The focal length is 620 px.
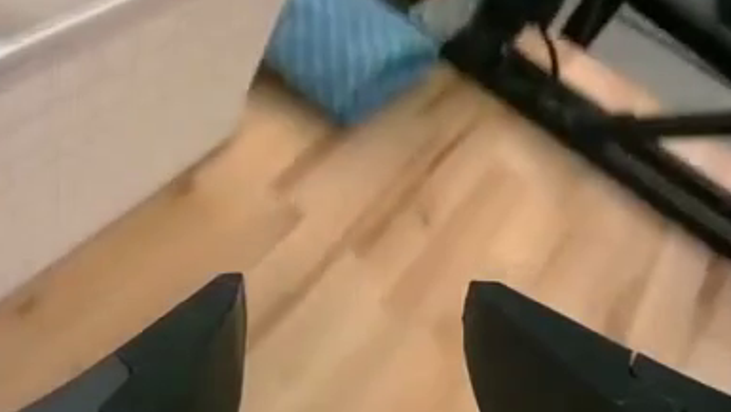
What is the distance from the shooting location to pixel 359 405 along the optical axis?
441 millimetres

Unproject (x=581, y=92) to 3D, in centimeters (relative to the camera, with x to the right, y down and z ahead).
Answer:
(24.6, -13.1, 73.4)

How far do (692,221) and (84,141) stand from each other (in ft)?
2.06

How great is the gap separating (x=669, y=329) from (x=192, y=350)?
62.1 centimetres

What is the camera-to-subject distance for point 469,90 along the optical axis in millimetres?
702

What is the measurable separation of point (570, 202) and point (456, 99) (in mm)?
160

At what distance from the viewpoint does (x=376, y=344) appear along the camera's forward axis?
0.47 metres

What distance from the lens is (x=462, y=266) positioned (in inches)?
21.81

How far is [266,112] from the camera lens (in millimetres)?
567

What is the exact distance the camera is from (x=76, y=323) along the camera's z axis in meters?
0.39

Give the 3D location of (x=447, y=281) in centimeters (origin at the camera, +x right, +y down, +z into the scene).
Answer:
(6.8, 6.5, 53.7)

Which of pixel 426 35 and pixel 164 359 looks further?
pixel 426 35

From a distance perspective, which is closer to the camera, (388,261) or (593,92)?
(388,261)

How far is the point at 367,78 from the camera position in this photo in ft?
1.85

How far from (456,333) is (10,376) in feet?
1.08

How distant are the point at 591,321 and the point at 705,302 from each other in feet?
0.50

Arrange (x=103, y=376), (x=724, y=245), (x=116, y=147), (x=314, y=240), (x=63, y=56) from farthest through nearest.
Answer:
1. (x=724, y=245)
2. (x=314, y=240)
3. (x=116, y=147)
4. (x=63, y=56)
5. (x=103, y=376)

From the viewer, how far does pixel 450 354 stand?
1.629ft

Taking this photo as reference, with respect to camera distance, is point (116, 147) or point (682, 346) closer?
point (116, 147)

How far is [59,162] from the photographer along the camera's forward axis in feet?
1.00

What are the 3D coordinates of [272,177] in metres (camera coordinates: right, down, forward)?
(-0.081, -0.025, 0.525)

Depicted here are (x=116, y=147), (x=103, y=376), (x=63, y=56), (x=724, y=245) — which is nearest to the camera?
(x=103, y=376)

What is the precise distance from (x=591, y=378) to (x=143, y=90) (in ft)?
0.99
